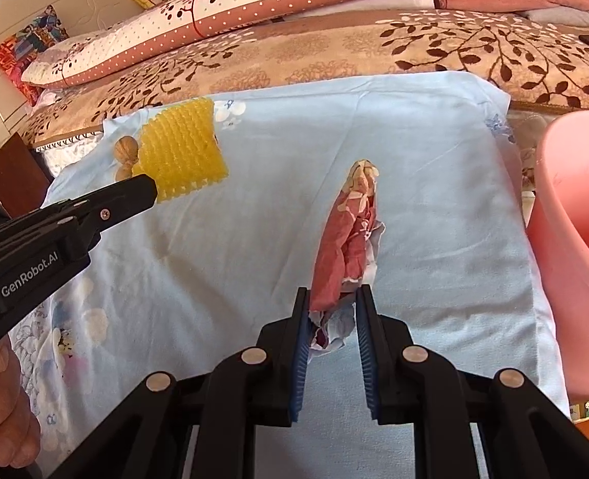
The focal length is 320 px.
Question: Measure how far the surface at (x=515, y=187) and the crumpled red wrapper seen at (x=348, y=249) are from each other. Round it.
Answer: 6 in

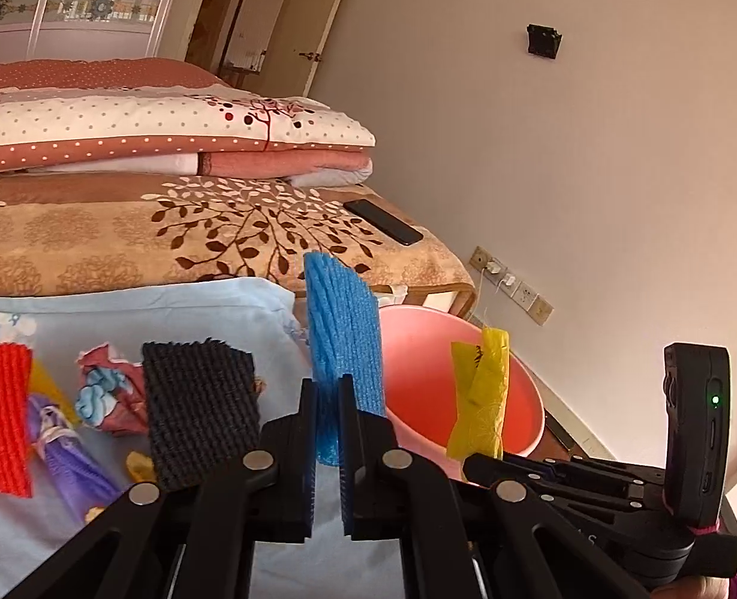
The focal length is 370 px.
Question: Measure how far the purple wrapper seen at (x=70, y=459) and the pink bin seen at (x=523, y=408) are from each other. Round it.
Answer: 16 in

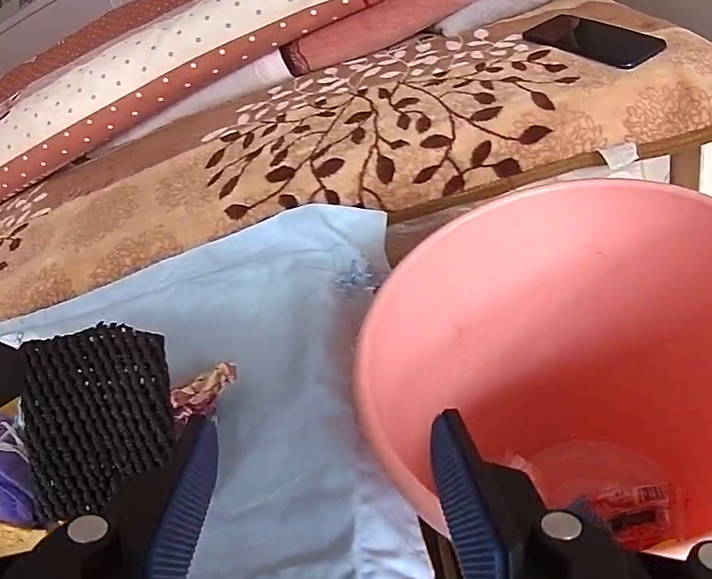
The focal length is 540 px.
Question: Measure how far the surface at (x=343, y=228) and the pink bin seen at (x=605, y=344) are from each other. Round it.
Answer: 8 in

